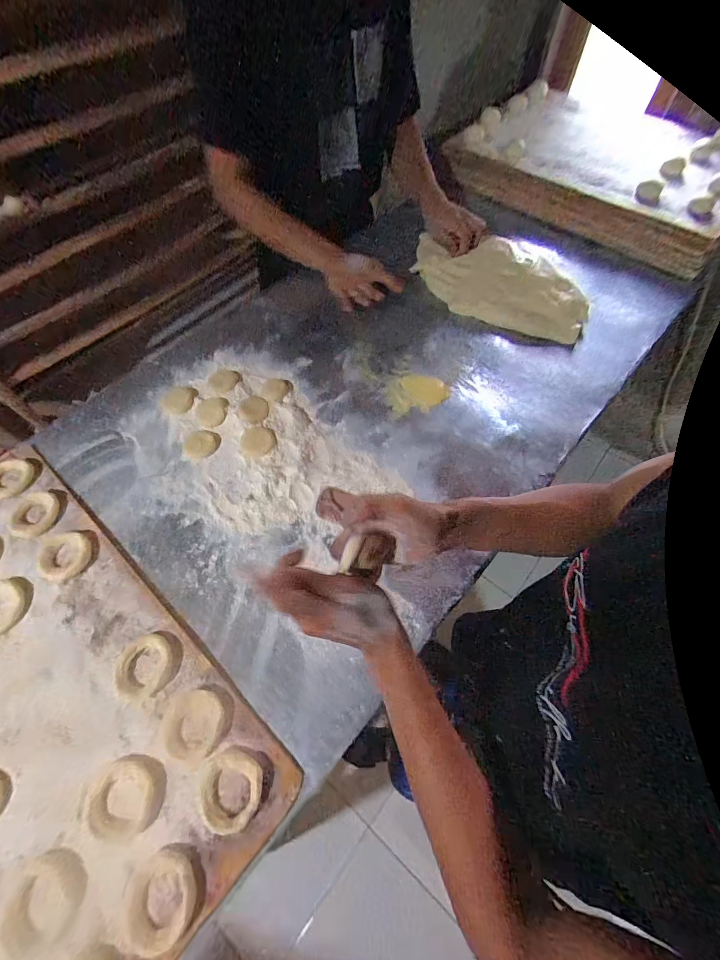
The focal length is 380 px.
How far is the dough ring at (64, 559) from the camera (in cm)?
48.8
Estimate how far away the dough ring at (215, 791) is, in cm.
38.2
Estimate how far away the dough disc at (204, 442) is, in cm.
58.5
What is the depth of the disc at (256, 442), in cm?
57.2
